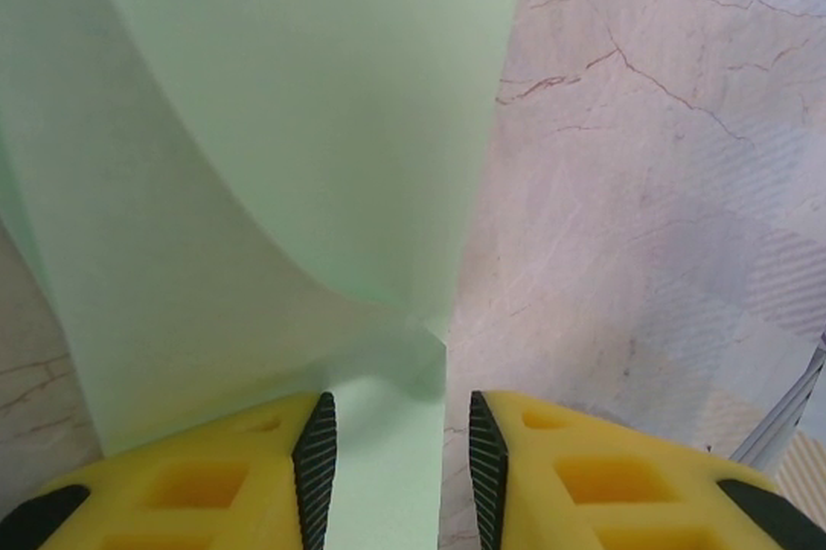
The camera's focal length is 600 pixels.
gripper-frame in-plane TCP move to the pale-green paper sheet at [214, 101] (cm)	left by 2 / up by 5
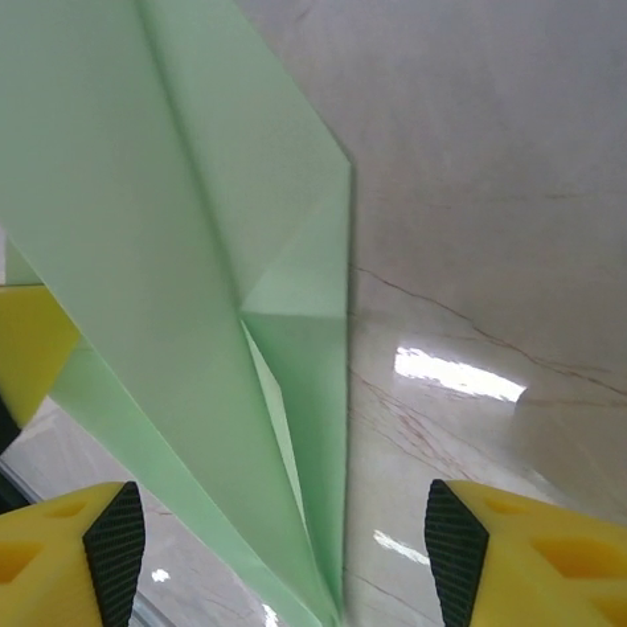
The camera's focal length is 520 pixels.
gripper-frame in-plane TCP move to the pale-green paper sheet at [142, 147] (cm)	left by 4 / up by 5
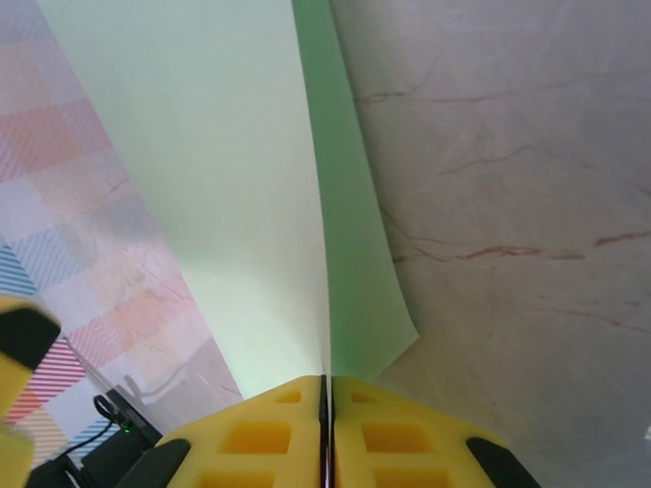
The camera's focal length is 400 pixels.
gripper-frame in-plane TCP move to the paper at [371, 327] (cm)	right by 1 / up by 2
